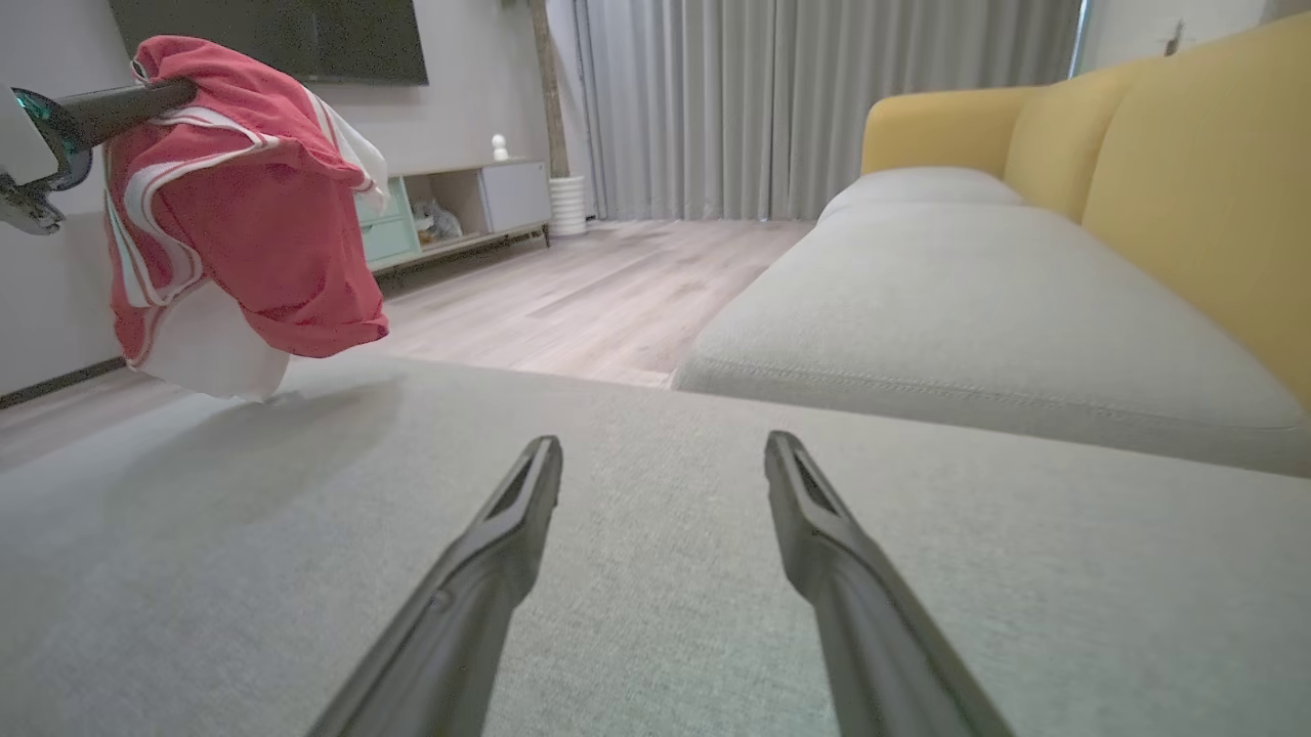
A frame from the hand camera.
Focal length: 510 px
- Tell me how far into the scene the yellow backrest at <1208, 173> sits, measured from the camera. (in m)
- It's 0.638 metres away.
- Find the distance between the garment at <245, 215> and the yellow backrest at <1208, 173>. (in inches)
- It comes to 42.1 inches.
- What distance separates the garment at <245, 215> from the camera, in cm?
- Roughly 30.0 centimetres from the viewpoint.
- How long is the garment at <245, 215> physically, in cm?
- About 22.8 centimetres.
